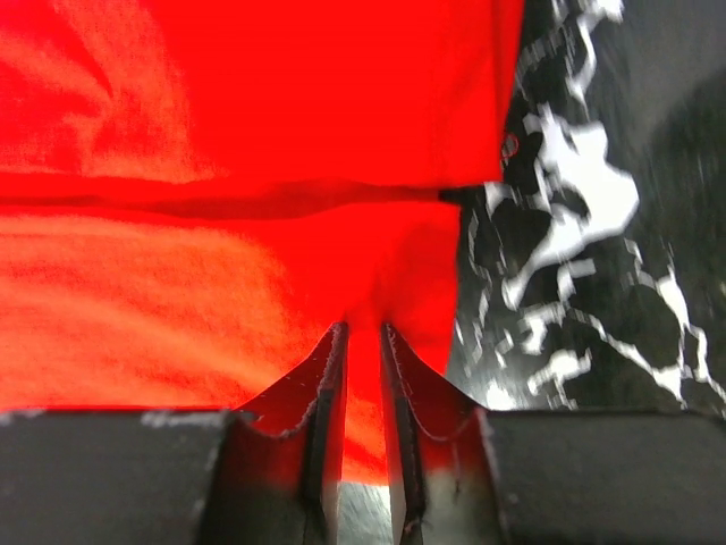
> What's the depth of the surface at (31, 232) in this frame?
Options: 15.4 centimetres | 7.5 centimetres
15.4 centimetres
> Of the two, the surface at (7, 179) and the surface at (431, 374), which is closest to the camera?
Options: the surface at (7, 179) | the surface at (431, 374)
the surface at (431, 374)
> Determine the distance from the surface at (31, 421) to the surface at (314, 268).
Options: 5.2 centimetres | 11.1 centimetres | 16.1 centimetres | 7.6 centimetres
11.1 centimetres
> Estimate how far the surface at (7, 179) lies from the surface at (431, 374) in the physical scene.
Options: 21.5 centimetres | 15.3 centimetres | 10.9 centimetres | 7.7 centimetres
15.3 centimetres
